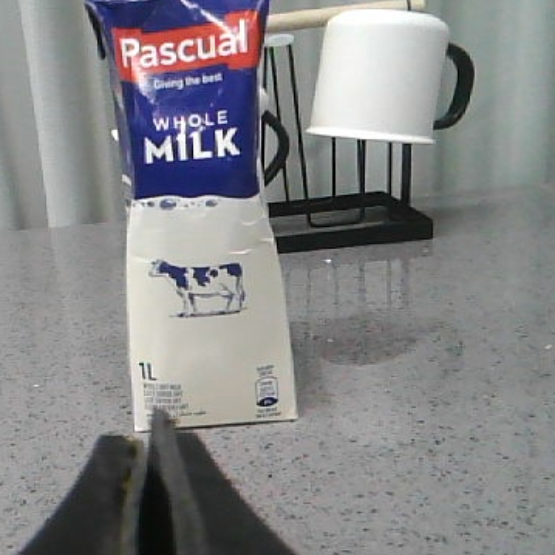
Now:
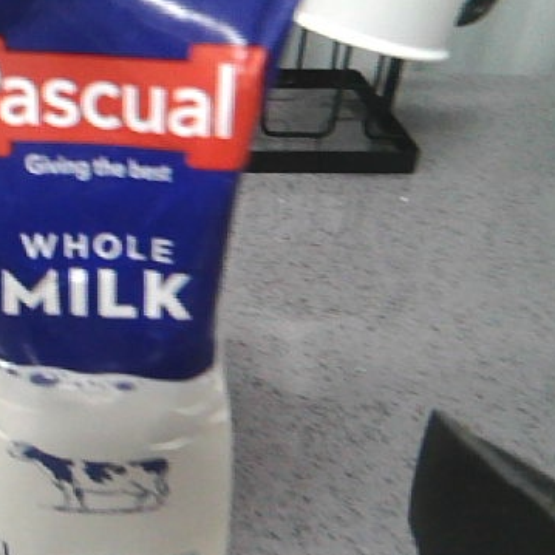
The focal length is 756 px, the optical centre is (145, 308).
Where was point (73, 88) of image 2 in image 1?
[173, 45]
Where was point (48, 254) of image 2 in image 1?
[166, 127]
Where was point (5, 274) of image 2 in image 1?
[146, 140]
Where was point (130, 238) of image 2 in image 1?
[205, 114]
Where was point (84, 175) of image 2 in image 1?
[180, 86]
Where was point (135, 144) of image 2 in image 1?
[203, 65]
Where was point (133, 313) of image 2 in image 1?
[211, 155]
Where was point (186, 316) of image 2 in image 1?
[238, 152]
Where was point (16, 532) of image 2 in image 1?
[155, 351]
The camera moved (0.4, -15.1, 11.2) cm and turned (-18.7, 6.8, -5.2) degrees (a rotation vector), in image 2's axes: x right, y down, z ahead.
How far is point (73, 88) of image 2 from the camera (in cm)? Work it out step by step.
Same point in image 1: (173, 45)
Lens distortion: small
Corrected for the turn = (173, 45) rotated by (18.7, -6.8, 5.2) degrees = (120, -280)
Disparity in y = -280 − 88 = -368 px
Pixels from centre = -280 − 308 = -588 px
Depth = (focal length × move down − pixels from centre × move ahead) / disparity = (756 × (-15.1) − (-588) × 11.2) / (-368) = (-11415.6 − (-6585.6)) / (-368) = -4830 / (-368) = 13.1 cm
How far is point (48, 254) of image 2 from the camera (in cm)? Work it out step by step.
Same point in image 1: (166, 127)
Lens distortion: small
Corrected for the turn = (166, 127) rotated by (18.7, -6.8, 5.2) degrees = (103, -169)
Disparity in y = -169 − 254 = -423 px
Pixels from centre = -169 − 308 = -477 px
Depth = (focal length × move down − pixels from centre × move ahead) / disparity = (756 × (-15.1) − (-477) × 11.2) / (-423) = (-11415.6 − (-5342.4)) / (-423) = -6073.2 / (-423) = 14.4 cm
